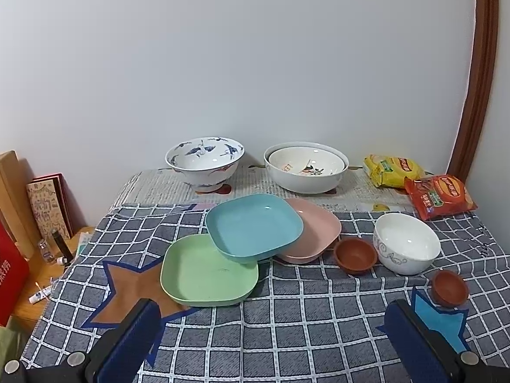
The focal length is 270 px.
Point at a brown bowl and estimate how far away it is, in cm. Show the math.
Position in the image: (355, 255)
Edge pixels: (333, 256), (377, 256)
Apparent span = 377 - 333 = 44 px
Actual span: about 7.2 cm
Depth = focal length * actual span / apparent span = 270 * 7.2 / 44 = 44.2 cm
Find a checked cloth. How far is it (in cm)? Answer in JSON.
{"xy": [300, 349], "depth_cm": 31.4}
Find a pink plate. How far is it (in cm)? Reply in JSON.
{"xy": [317, 231], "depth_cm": 49.2}
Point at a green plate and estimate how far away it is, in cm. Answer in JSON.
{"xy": [208, 273], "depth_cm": 40.8}
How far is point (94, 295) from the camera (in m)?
0.335
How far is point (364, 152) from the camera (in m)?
0.722
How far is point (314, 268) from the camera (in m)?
0.430
